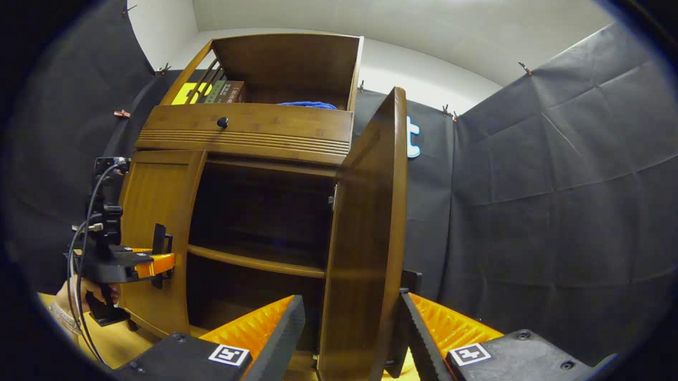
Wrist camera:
**Question:** Work out which of the spot at (394, 263) and the spot at (444, 83) is closer to the camera.
a) the spot at (394, 263)
b) the spot at (444, 83)
**Answer:** a

**Question:** At what distance from the camera does the spot at (236, 138) appear?
a) 45cm
b) 68cm
**Answer:** a

**Question:** Depth ordering question: the spot at (328, 140) in front of the spot at (538, 103) relative to the camera?
a) No
b) Yes
**Answer:** b

**Question:** In this picture, how far from the camera is the spot at (429, 238)?
a) 102cm
b) 61cm
c) 172cm
d) 289cm
**Answer:** a

